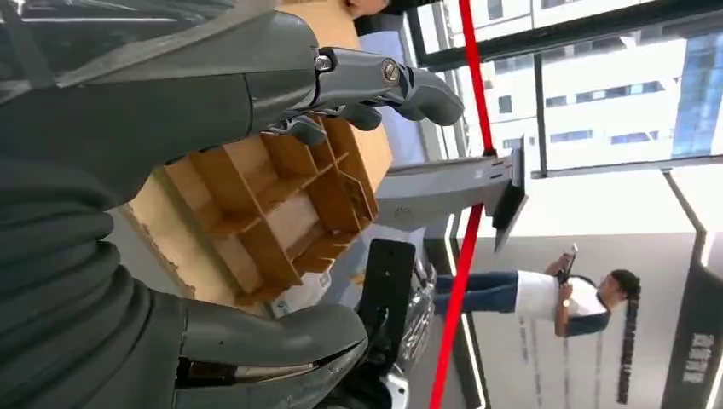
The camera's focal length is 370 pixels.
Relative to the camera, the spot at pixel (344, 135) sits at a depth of 46.5 centimetres.
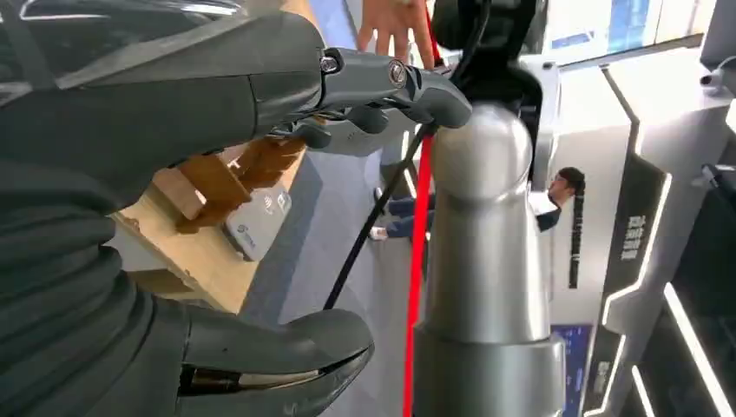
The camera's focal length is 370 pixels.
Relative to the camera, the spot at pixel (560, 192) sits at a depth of 221.2 centimetres.
